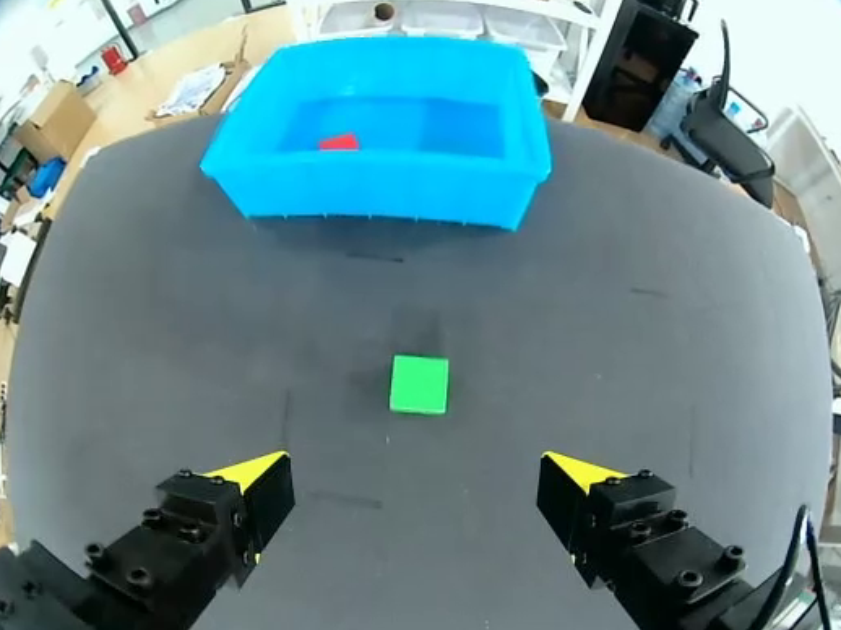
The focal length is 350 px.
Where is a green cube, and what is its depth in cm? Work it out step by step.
Position in the image: (419, 377)
Endpoints: (392, 383), (447, 387)
Size in pixels = sqrt((447 - 392)^2 + (387 - 383)^2) = 55 px
Real size ≈ 2.9 cm
Depth = focal length * real size / size in pixels = 350 * 2.9 / 55 = 18.5 cm
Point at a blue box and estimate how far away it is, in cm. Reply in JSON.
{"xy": [444, 117], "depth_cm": 26.2}
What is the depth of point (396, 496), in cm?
18.8
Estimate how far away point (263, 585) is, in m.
0.168
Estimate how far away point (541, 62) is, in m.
0.948
